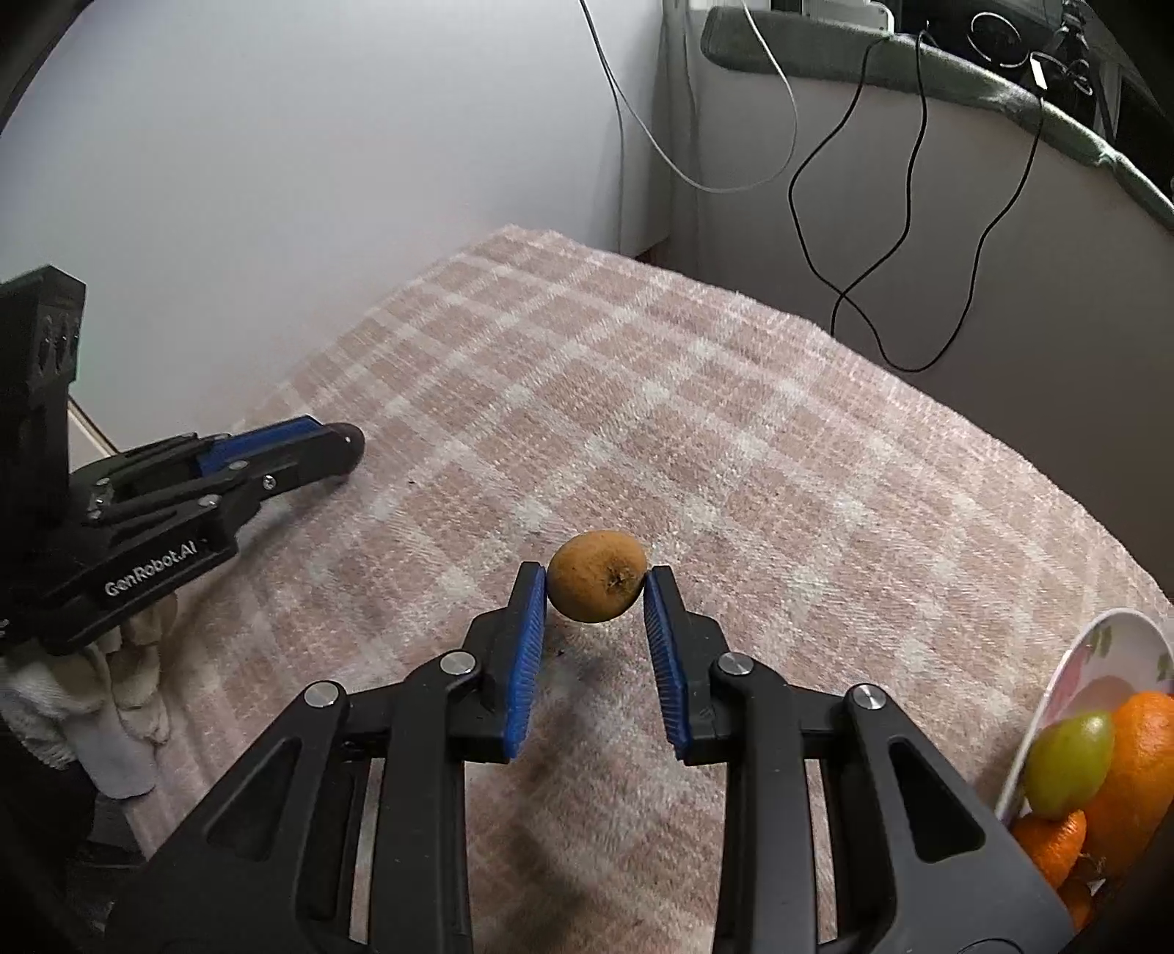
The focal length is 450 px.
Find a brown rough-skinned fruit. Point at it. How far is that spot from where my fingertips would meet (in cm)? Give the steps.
Where the fingertips would meet: at (593, 588), depth ≈ 12.9 cm
Brown rough-skinned fruit: at (596, 571), depth ≈ 11.7 cm
Ahead = object depth - fingertip depth = 11.7 - 12.9 = -1.2 cm
Right of the fingertips ≈ 0.1 cm
Down from the fingertips ≈ -0.8 cm
Distance = √(ahead² + right² + down²) = √((-1.2)² + 0.1² + (-0.8)²) = 1.4 cm
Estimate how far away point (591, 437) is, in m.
0.187
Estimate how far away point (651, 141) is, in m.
0.421
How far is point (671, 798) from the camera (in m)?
0.104
